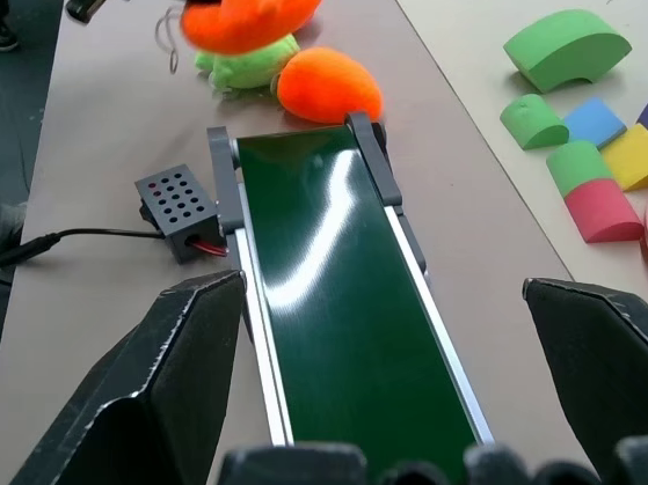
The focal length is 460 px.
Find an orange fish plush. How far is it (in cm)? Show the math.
Location: (253, 15)
Edges: (181, 20), (307, 20)
Size in pixels = 307 - 181 = 126 px
Real size: about 8.8 cm
Distance = focal length * real size / size in pixels = 460 * 8.8 / 126 = 32.1 cm
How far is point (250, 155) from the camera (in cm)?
30.9
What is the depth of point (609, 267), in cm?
34.7
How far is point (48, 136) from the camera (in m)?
0.395
